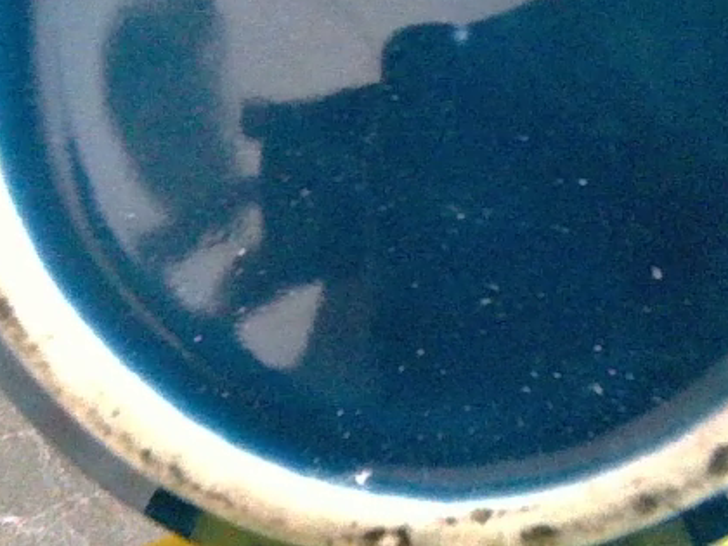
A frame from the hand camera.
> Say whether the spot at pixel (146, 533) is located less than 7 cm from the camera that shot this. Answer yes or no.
No.
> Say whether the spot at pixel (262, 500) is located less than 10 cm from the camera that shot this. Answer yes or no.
Yes.
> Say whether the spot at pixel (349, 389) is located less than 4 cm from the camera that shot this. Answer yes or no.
No.
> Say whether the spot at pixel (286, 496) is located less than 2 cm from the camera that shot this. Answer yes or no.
No.
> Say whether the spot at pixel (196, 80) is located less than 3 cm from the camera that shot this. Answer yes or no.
No.
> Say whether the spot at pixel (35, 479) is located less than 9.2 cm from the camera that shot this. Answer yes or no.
No.
